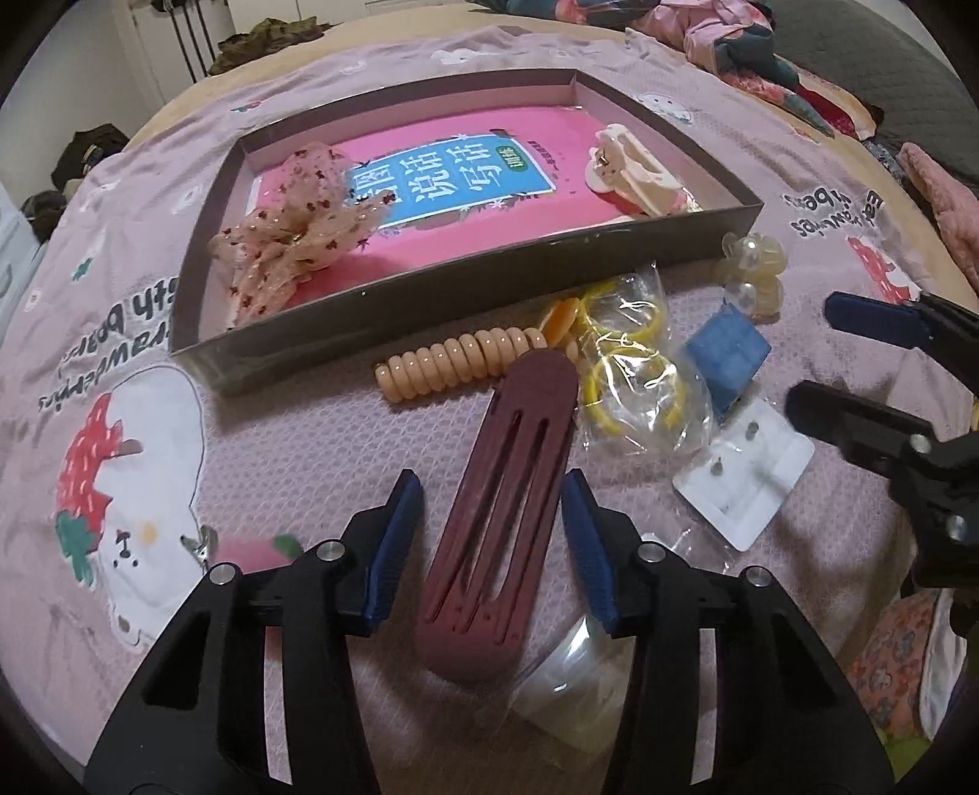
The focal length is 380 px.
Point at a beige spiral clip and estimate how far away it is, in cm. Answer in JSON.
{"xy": [481, 354], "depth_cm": 13.6}
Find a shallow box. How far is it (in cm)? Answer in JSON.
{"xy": [355, 302], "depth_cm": 12.4}
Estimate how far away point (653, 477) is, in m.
0.124
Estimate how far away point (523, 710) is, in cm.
8.6
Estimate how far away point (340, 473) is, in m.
0.125
